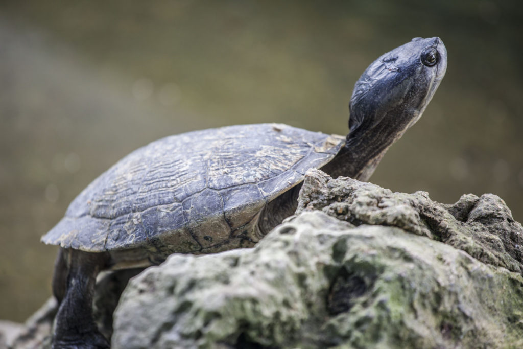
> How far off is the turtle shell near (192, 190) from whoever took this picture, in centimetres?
29.6 centimetres
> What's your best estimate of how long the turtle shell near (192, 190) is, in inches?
7.9 inches
